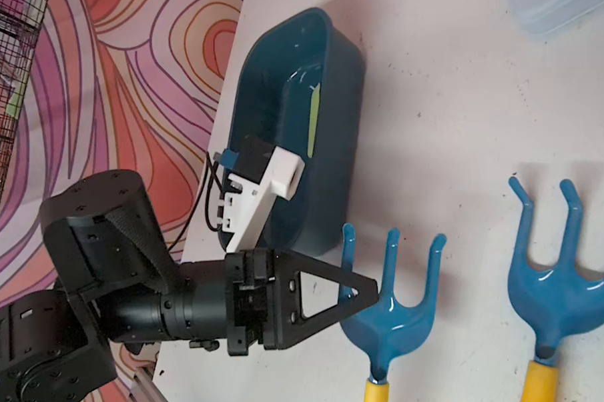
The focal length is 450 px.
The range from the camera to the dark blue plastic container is 565 millimeters.
